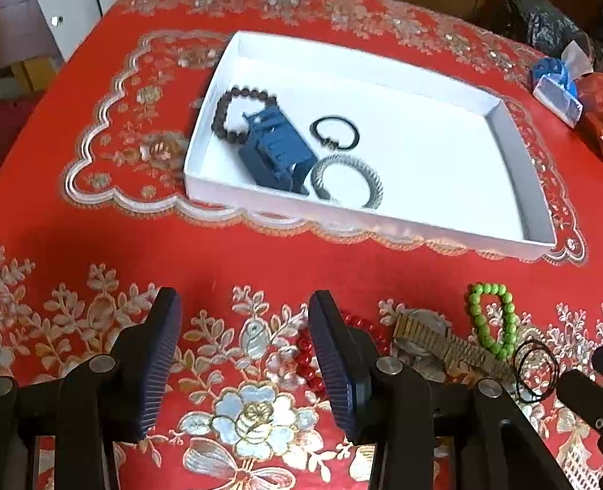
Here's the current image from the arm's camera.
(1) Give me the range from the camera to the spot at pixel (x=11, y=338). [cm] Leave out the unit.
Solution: 17.5
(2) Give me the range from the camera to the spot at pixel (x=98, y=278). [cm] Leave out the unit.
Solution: 21.2
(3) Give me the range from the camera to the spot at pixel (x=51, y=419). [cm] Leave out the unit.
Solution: 5.9
